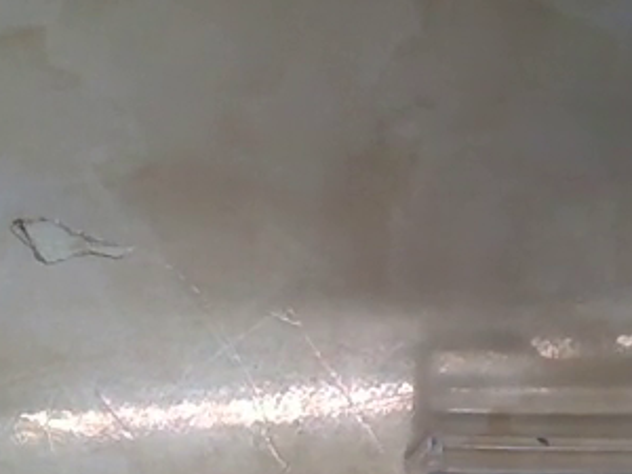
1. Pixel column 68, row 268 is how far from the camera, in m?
0.133
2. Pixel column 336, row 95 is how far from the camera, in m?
0.119
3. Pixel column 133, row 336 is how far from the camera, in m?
0.135
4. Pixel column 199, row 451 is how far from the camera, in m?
0.140
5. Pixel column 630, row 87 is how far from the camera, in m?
0.113
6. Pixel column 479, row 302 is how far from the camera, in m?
0.125
